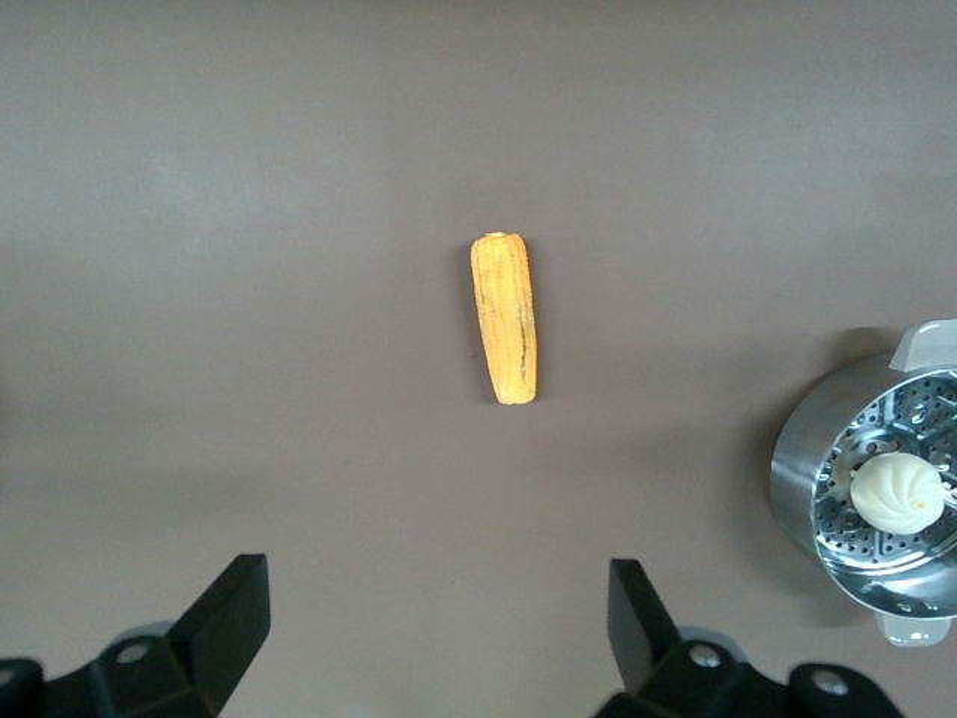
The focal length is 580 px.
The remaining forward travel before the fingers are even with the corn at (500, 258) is 14 in.
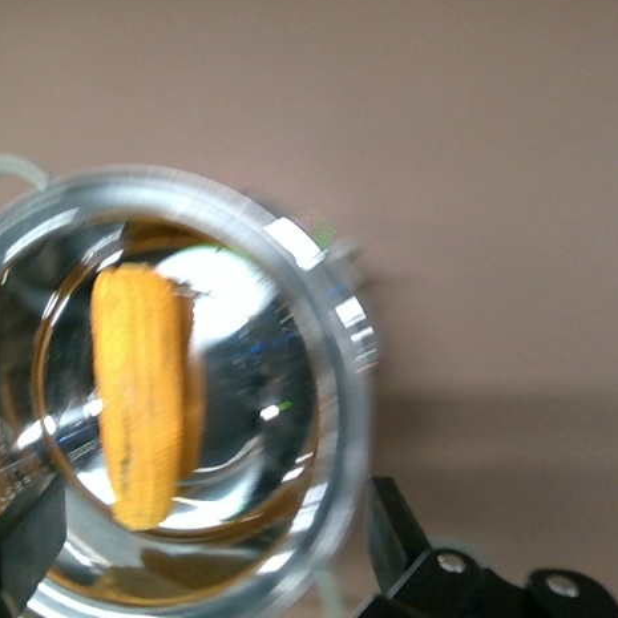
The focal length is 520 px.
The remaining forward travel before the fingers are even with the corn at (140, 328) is 5 in.
